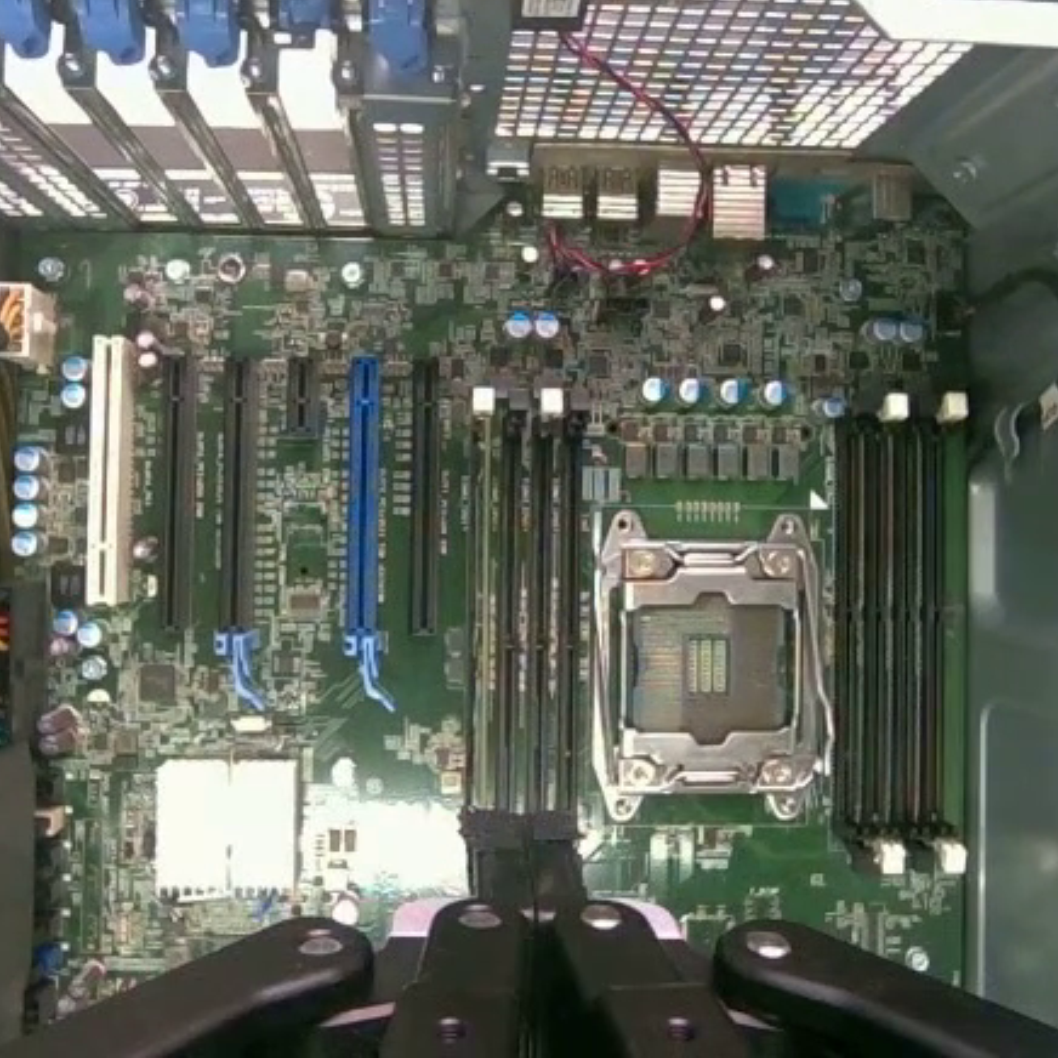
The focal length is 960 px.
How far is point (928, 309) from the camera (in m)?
0.331
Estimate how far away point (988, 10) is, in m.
0.194
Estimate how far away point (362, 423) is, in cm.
31.5
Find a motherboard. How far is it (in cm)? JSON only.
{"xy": [413, 535], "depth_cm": 31.8}
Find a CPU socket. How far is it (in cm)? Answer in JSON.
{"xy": [709, 700], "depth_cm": 32.0}
